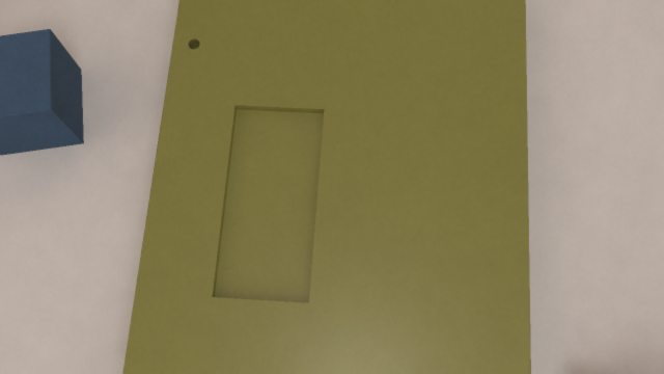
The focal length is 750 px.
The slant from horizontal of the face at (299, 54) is 0°.
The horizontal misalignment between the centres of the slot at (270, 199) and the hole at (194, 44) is 3 inches.
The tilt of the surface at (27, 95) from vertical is 90°.
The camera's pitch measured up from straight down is 19°.
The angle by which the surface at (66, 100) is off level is 90°.
